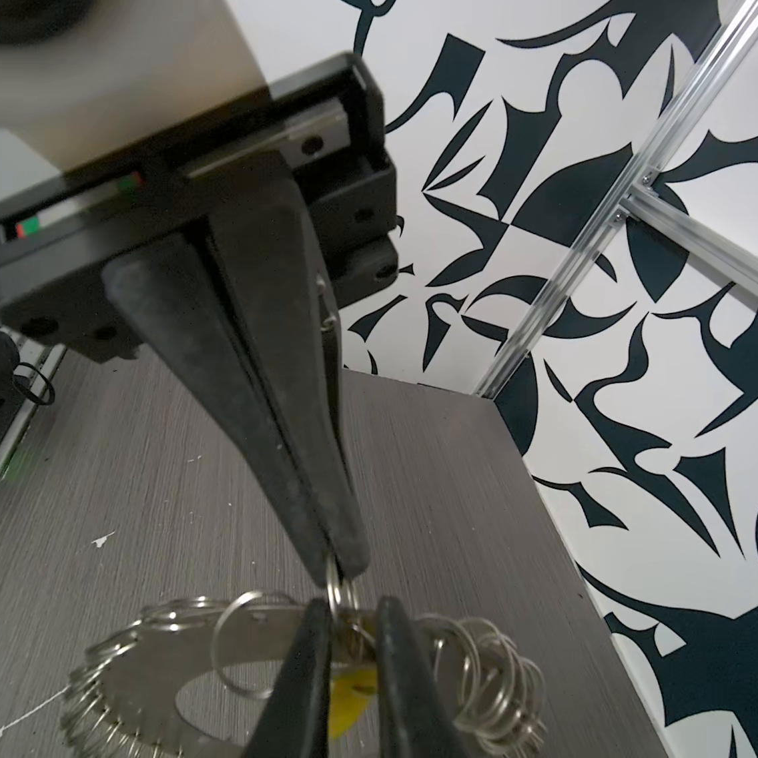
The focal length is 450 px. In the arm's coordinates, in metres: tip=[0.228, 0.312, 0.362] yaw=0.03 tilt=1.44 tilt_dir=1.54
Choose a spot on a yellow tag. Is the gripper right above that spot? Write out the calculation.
Yellow tag: at (348, 706)
Where the gripper would land: (350, 622)
Offset right in the picture ≈ 0.008 m
Offset up in the picture ≈ -0.007 m
Picture right, in the arm's axes = (cos(yaw), sin(yaw)) = (cos(0.03), sin(0.03)) = (1.000, 0.030)
Picture up, in the arm's axes = (-sin(yaw), cos(yaw)) = (-0.030, 1.000)
Move = offset right · picture right + offset up · picture up = 0.008 · (1.000, 0.030) + (-0.007) · (-0.030, 1.000) = (0.008, -0.007) m
Target = tip + move = (0.228, 0.312) + (0.008, -0.007) = (0.236, 0.305) m
Length of the move = √(0.008² + (-0.007)²) = 0.011 m
Lined up (within 0.02 m)? 0.011 < 0.02, so yes
